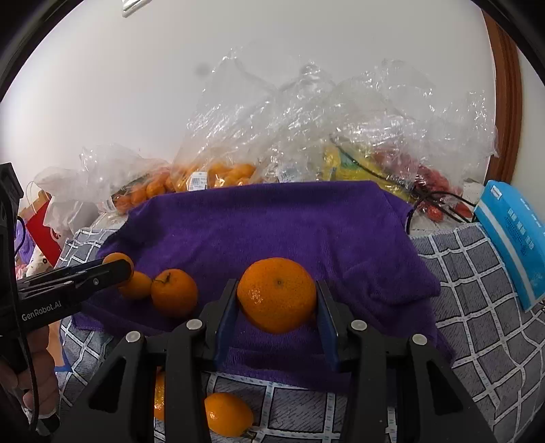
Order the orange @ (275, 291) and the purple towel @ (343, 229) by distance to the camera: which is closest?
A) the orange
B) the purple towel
A)
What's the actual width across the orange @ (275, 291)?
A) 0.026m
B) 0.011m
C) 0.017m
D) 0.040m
D)
